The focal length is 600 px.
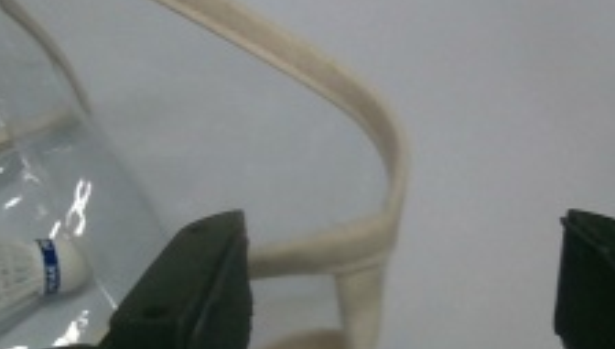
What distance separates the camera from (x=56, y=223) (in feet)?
1.004

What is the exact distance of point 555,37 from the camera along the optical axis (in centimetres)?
48.9

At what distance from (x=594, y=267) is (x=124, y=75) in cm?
31.9

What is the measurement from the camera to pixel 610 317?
3.17 inches

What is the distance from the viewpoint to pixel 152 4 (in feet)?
1.269

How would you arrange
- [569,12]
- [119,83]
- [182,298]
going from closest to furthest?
1. [182,298]
2. [119,83]
3. [569,12]

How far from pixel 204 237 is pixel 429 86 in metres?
0.354

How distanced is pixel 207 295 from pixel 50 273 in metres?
0.232

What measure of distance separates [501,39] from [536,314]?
221mm

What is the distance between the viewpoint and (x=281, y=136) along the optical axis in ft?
1.212

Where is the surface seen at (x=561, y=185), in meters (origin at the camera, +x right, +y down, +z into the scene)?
(0.182, 0.008, 0.415)

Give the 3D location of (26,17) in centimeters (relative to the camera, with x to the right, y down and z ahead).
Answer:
(-16.0, -8.8, 35.8)

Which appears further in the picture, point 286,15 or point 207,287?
point 286,15

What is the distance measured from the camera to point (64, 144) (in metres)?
0.327

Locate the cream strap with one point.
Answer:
[393,166]

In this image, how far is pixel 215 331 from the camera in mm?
80

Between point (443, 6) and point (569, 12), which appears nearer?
point (443, 6)

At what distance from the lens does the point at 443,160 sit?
0.396 meters
